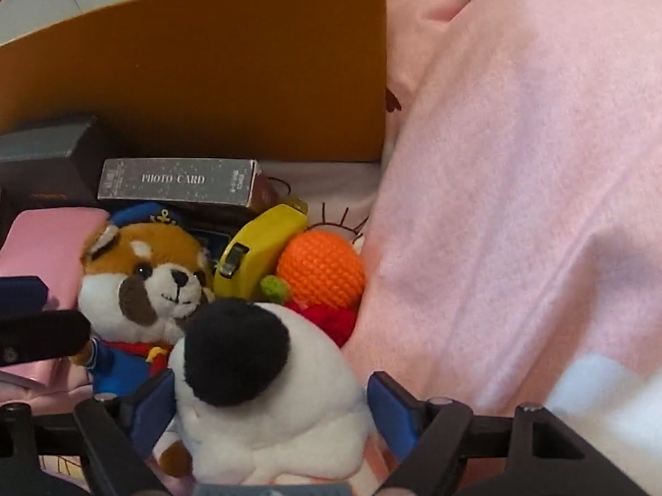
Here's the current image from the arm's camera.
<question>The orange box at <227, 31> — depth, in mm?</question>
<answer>About 158 mm from the camera.</answer>
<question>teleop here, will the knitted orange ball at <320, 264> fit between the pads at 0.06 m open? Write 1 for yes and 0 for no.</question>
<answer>1</answer>
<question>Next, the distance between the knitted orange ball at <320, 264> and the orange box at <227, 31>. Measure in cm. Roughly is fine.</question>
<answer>Around 11 cm.</answer>
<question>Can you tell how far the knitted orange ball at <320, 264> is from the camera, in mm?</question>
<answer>189 mm, roughly.</answer>
